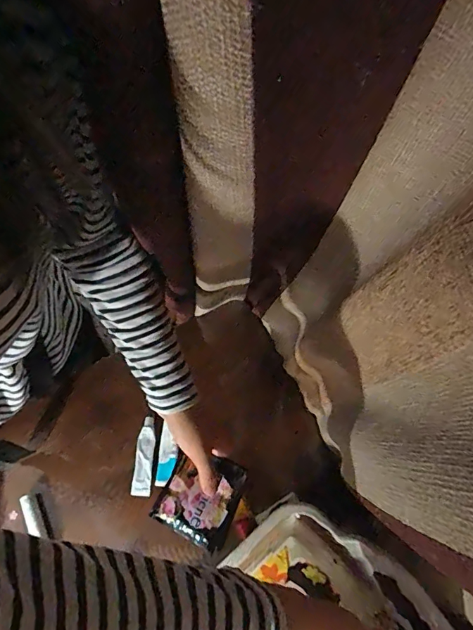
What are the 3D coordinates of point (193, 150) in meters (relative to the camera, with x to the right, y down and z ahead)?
(-0.022, -0.085, 0.219)

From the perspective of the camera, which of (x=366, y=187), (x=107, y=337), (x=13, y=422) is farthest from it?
(x=107, y=337)

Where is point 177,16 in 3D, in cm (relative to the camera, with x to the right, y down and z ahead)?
(-2.0, -10.2, 14.5)

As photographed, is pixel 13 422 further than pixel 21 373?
Yes

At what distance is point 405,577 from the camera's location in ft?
1.324

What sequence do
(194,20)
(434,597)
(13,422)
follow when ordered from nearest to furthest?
(194,20) → (434,597) → (13,422)

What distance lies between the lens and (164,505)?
462 mm

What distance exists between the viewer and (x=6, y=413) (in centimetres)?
49.3

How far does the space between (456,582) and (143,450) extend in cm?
38.3

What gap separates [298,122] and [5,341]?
0.823ft

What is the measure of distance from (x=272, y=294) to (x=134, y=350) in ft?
0.703

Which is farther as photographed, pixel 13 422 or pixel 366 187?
pixel 13 422

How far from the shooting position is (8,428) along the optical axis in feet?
1.754

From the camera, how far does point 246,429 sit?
0.710 m

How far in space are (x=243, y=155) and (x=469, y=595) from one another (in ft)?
1.378

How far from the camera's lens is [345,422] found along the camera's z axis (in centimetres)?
45.6

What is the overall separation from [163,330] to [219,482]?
0.179 m

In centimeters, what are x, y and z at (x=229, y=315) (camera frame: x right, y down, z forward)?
(-1.1, 0.1, 69.8)

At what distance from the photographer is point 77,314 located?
57.2cm

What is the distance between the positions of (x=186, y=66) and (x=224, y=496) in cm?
41.7

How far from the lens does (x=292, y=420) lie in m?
0.686

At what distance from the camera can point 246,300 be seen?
2.207 ft

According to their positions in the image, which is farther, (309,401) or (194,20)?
(309,401)
